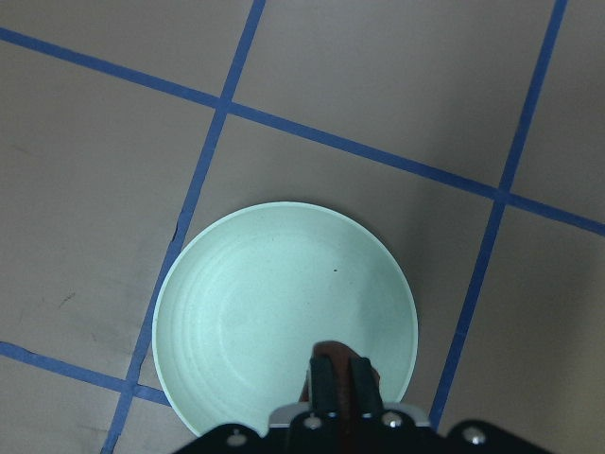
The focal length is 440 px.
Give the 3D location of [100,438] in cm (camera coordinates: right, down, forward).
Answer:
(-16.4, 16.9, 34.8)

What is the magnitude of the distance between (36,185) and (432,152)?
325mm

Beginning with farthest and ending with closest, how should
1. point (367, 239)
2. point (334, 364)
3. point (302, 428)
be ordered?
point (367, 239) → point (334, 364) → point (302, 428)

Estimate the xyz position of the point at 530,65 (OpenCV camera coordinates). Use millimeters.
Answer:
(188, -135, 366)

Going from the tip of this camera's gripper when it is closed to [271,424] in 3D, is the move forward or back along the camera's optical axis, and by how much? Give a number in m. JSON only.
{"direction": "back", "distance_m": 0.039}

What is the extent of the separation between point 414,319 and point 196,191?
0.20 metres

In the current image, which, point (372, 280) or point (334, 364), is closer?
point (334, 364)

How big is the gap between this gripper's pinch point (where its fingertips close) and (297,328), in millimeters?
193

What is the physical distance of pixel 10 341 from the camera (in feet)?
1.15

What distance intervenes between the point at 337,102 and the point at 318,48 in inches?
1.89

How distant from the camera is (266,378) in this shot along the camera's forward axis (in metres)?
0.35

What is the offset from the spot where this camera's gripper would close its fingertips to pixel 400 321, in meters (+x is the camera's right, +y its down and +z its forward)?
(0.061, 0.015, 0.180)

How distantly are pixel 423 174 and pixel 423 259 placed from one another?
70mm

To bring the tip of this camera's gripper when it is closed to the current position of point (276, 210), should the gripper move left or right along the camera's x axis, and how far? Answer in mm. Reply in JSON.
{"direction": "left", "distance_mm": 35}

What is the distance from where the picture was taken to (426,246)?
359 millimetres

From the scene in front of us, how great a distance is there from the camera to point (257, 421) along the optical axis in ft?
1.13

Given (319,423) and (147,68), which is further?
(147,68)

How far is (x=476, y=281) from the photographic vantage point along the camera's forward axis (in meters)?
0.36

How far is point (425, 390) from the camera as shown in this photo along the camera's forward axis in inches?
13.97

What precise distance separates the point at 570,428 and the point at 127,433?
0.36 metres

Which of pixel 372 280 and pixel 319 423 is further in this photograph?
pixel 372 280

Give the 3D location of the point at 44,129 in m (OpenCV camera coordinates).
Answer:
(-0.214, -0.079, 0.356)

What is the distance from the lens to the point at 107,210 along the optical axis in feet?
1.16

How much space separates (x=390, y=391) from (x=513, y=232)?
0.16 m

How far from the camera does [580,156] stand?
0.36 m

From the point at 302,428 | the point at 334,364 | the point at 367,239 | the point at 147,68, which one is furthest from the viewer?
the point at 147,68

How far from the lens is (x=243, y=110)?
36.0 centimetres
